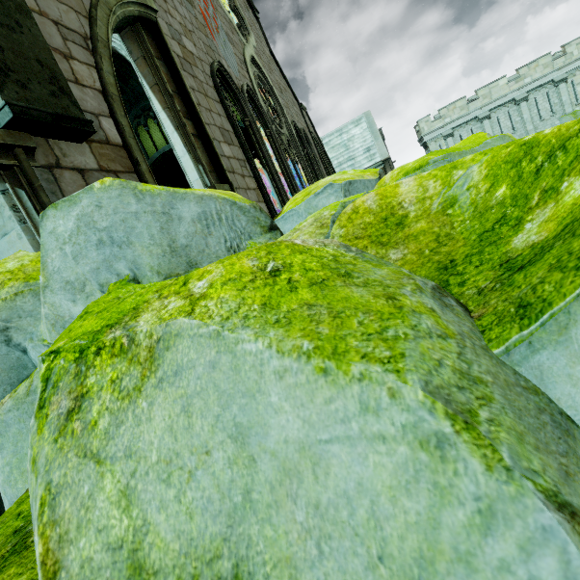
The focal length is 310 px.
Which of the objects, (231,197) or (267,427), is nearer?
(267,427)

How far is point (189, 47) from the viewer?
26.5ft

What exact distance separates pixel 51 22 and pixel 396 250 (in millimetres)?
5519

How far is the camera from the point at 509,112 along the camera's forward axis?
1188 inches

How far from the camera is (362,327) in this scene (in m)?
0.79

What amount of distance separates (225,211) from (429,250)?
5.98 feet

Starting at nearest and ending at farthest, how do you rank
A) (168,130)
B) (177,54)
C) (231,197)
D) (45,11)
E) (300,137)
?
(231,197) → (45,11) → (168,130) → (177,54) → (300,137)

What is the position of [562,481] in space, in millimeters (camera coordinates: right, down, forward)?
(518, 364, 599)

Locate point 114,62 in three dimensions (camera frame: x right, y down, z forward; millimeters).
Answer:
(-10703, -13873, 18426)

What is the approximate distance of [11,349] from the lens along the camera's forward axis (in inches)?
98.5

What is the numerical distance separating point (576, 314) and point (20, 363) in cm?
345

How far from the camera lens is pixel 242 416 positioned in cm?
79

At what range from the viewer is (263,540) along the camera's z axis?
0.71 metres

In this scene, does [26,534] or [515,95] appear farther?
[515,95]

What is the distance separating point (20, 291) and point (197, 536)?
9.19 feet

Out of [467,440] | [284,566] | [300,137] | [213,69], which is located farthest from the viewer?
[300,137]

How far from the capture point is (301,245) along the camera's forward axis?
47.1 inches

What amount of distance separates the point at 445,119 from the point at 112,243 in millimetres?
37853

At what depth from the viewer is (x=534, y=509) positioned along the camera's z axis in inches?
20.4

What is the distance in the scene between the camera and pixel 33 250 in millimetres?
3065

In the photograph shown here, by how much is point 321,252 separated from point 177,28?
9.92m

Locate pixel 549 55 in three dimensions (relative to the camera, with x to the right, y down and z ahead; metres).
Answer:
(23.51, -21.28, 27.97)

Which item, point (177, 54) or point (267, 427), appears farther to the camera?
point (177, 54)
